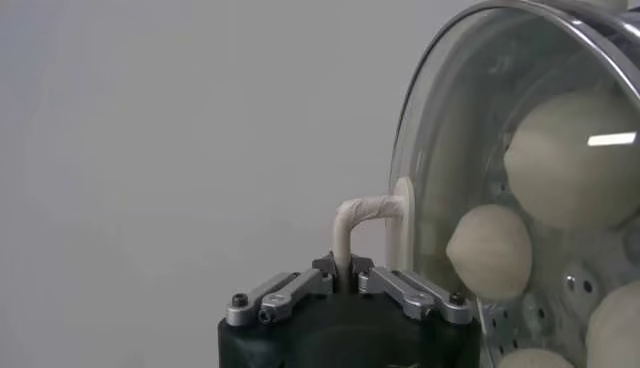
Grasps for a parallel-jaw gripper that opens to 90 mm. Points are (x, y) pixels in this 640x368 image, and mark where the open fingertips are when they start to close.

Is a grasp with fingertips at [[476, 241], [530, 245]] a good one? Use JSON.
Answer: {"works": true}

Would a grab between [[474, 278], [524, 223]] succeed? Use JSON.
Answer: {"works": true}

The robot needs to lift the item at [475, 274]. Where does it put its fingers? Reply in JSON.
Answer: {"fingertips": [[489, 199], [503, 310]]}

